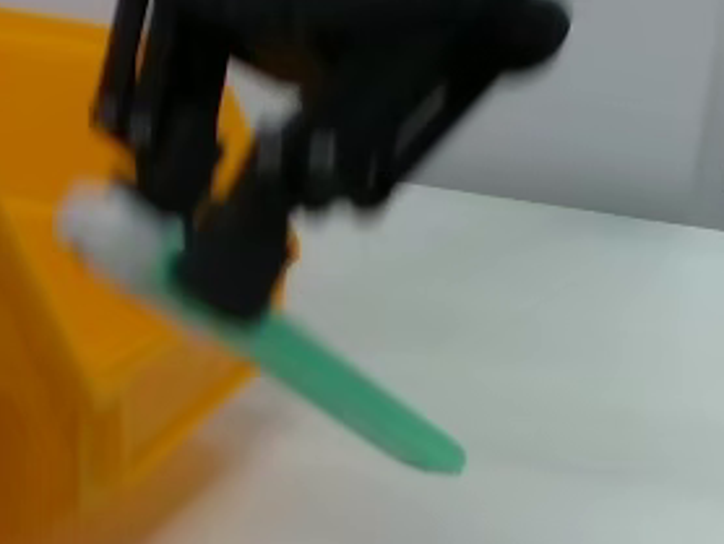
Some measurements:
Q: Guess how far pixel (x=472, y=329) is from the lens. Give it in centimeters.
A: 62.1 centimeters.
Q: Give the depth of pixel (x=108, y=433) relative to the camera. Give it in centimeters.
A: 39.2 centimeters.
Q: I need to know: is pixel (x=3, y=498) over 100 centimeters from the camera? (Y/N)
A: N.
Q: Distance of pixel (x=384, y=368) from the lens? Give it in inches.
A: 22.6 inches.
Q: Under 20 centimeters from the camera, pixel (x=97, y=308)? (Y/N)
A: N.
